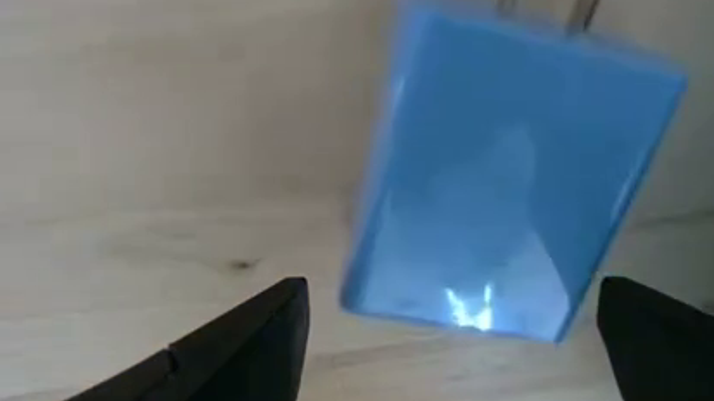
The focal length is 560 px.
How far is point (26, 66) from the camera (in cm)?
10.2
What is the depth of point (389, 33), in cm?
10.4
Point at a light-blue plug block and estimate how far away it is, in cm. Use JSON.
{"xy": [507, 173], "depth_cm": 8.8}
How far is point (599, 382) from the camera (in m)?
0.152
